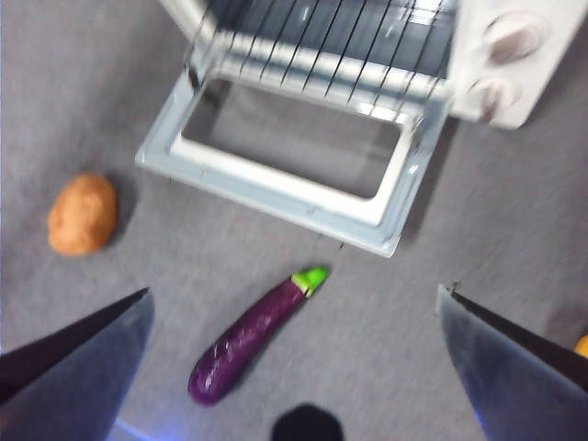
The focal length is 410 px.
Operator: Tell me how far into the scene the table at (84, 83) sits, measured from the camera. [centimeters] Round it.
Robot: About 55 centimeters.
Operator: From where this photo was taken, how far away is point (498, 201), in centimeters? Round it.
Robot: About 40 centimeters.
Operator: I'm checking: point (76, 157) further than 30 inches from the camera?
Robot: No.
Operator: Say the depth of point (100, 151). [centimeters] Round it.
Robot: About 51 centimeters.
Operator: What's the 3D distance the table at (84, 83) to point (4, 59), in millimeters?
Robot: About 158 millimeters.
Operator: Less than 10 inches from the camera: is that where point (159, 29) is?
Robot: No.
